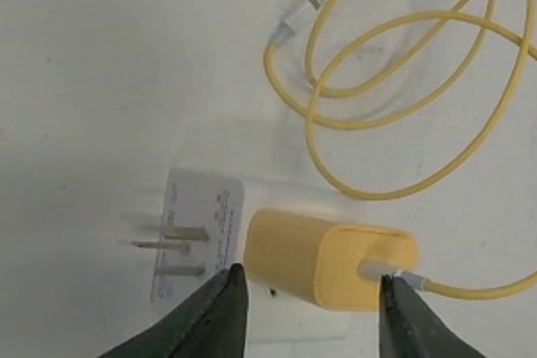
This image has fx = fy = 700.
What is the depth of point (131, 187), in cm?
27.8
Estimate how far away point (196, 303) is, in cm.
12.2
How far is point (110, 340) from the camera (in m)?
0.28
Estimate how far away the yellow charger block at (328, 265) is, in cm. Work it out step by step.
Actual span ~ 2.6 cm
Edge pixels: (322, 306), (336, 223)
Apparent span = sqrt((336 - 322)**2 + (306 - 223)**2) = 84 px
Depth = focal length * actual span / apparent span = 700 * 2.6 / 84 = 21.7 cm
